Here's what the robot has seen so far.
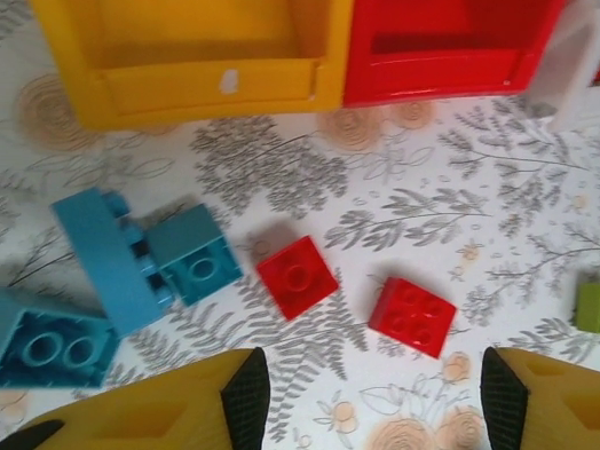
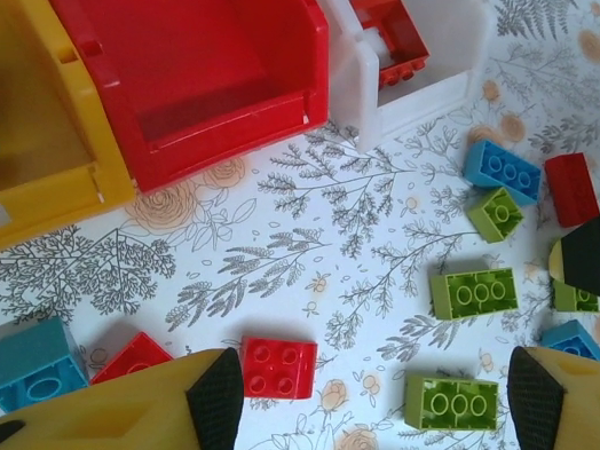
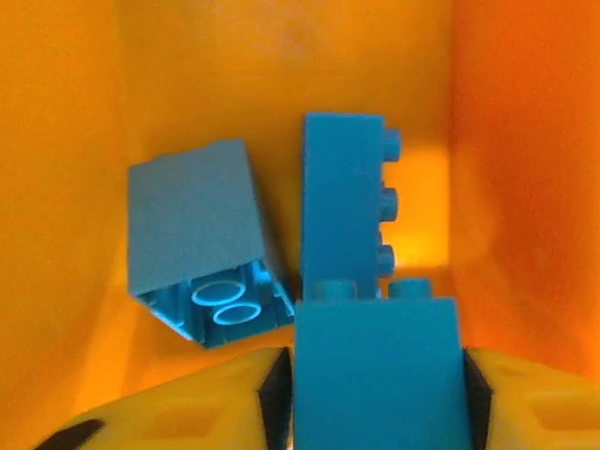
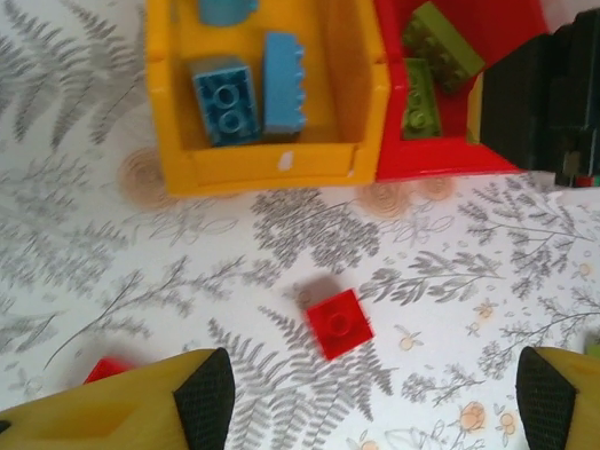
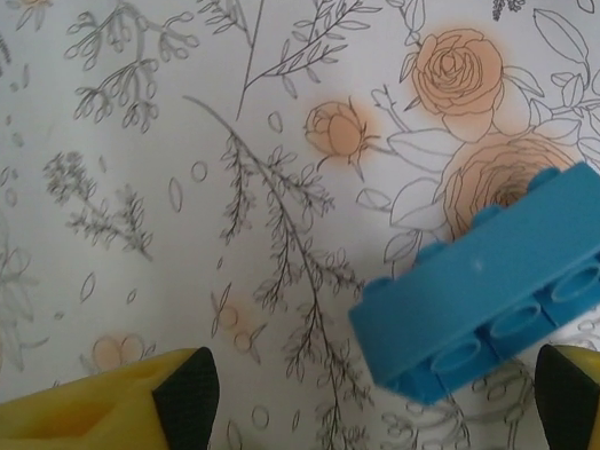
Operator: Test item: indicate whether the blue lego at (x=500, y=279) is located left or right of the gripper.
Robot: Right
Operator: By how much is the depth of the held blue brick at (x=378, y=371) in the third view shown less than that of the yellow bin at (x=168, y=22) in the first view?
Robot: 15.4 cm
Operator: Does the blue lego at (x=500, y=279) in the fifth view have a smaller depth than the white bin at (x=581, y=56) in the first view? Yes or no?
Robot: Yes
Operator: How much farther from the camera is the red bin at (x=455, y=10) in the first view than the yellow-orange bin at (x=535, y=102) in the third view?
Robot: 20.3 cm
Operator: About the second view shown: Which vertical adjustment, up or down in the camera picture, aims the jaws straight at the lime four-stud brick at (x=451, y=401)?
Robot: Down
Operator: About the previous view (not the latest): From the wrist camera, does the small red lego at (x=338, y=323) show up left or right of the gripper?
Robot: Left
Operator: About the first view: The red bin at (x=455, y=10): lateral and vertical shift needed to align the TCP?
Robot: Right by 5.6 cm, then up by 6.0 cm
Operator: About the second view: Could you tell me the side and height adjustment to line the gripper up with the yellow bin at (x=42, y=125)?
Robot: Left by 17.8 cm, then up by 0.6 cm
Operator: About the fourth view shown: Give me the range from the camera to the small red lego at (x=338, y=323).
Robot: 25.9 cm
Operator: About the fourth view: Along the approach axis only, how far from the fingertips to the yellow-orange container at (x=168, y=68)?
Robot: 15.1 cm
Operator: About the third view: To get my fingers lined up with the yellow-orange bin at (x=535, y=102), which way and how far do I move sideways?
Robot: Right by 3.3 cm
